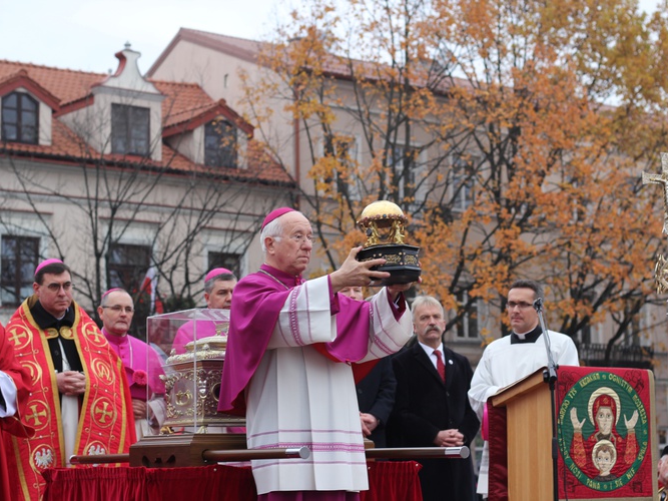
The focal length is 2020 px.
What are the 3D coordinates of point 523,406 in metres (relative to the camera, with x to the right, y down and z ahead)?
(1.21, 1.00, 12.94)

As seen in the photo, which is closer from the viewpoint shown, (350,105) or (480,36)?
(480,36)

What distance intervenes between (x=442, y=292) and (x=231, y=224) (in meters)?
9.30

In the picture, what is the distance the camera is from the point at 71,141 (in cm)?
4332

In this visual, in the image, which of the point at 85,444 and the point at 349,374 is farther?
the point at 85,444

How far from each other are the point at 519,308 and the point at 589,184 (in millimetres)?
23654

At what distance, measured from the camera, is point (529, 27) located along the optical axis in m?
41.0

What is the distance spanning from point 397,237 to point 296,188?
35562mm

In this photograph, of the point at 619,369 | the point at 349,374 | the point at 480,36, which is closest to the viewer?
the point at 349,374

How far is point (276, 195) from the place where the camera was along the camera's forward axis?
45447mm

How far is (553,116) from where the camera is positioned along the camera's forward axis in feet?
125

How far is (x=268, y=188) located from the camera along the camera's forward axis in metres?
45.4

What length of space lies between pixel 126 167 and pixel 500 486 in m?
29.2

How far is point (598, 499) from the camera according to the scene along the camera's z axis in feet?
40.5

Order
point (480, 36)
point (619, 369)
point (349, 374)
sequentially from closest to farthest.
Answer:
point (349, 374) → point (619, 369) → point (480, 36)

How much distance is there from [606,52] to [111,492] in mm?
31890

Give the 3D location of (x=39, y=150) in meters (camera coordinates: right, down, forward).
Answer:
(-6.15, -2.08, 42.28)

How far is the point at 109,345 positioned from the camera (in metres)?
14.7

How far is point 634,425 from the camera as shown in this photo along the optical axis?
503 inches

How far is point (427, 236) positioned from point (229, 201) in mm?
7294

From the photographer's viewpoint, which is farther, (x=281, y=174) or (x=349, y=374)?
(x=281, y=174)

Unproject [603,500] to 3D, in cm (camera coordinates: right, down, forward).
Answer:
(165, 153, 1237)

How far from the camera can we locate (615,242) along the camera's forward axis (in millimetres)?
39794
